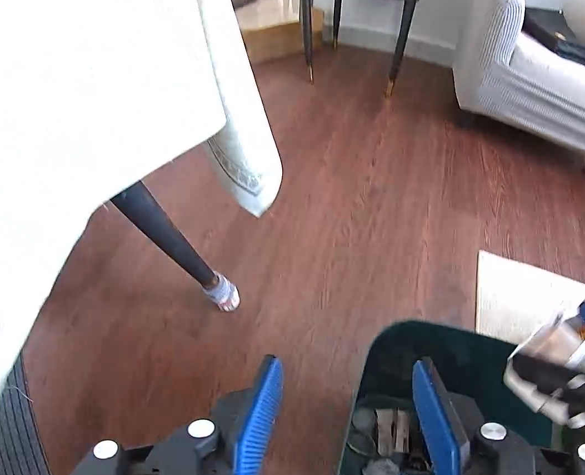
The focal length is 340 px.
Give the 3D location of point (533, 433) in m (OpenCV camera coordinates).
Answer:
(0.259, 0.212, 0.259)

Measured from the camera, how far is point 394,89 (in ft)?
3.835

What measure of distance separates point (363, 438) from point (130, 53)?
588mm

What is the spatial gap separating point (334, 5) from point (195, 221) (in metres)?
1.137

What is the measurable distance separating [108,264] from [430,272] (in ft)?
2.438

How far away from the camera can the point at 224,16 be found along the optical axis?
0.794 feet

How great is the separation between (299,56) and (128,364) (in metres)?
1.341

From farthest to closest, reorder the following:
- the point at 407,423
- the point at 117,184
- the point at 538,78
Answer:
1. the point at 538,78
2. the point at 407,423
3. the point at 117,184

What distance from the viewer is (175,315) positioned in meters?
0.653

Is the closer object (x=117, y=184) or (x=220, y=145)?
(x=117, y=184)

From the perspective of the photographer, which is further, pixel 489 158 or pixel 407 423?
pixel 489 158

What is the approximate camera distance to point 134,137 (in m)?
0.222

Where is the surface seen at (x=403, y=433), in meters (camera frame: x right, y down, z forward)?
(0.174, 0.321, 0.472)

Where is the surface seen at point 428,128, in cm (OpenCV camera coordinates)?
(42.4, -36.7, 100.8)

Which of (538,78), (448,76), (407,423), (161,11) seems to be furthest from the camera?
(448,76)

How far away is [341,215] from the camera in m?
0.788

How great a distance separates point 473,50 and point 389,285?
2.394 feet

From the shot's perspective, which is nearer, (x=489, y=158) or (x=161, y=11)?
(x=161, y=11)

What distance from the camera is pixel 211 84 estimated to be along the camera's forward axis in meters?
0.250

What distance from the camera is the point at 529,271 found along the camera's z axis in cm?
66.6

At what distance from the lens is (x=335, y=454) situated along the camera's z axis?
0.480 meters

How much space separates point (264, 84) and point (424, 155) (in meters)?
0.662

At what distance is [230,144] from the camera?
34.0 centimetres
